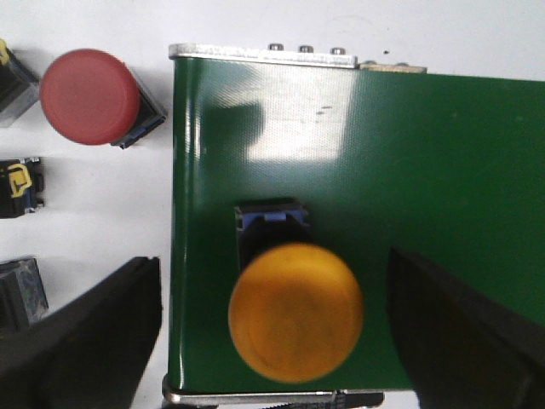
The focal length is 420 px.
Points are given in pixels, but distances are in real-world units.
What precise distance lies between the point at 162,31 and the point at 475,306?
21.8 cm

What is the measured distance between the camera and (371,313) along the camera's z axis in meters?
0.20

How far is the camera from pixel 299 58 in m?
0.18

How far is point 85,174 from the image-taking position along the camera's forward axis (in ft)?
0.80

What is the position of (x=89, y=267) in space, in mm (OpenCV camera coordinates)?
(-110, 49, 252)

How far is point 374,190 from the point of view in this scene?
0.19 metres

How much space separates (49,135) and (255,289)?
7.15 inches

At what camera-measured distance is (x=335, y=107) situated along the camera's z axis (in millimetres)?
186

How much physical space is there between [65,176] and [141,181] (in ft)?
0.14

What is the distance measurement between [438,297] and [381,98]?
0.378ft

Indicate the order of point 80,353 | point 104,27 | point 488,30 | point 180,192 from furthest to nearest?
point 488,30, point 104,27, point 180,192, point 80,353

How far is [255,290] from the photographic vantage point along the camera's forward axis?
11.9 centimetres

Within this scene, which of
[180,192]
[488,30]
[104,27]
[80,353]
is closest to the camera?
[80,353]

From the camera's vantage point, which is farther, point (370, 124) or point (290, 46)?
point (290, 46)

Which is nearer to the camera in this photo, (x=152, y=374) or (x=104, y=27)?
(x=104, y=27)

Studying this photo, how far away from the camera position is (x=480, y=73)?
0.26 m

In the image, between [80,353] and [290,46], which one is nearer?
[80,353]

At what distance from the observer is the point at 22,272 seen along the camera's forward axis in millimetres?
232

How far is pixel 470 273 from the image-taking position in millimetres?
203

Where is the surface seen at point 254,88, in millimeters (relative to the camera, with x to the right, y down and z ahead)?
(-8, -42, 181)

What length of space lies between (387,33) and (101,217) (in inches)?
8.01

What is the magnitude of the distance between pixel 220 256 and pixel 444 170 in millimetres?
111

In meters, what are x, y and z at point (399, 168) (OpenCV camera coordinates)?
(0.058, -0.008, 0.193)
